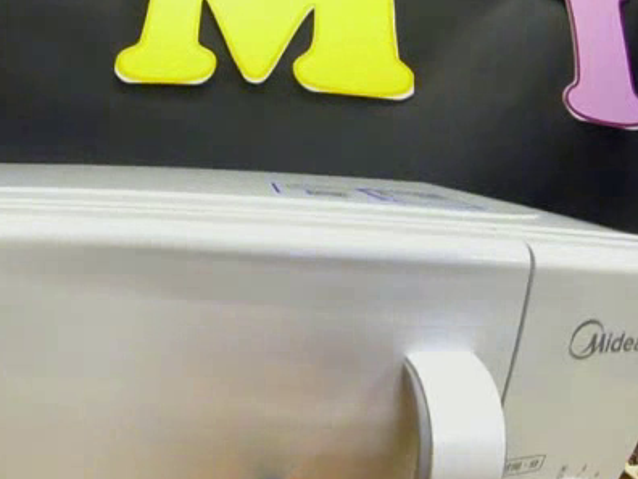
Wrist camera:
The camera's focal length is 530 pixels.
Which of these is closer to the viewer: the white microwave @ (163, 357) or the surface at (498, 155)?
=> The white microwave @ (163, 357)
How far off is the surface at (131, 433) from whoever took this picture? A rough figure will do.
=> Approximately 5 in
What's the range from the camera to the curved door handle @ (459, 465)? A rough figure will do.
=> Approximately 4 in
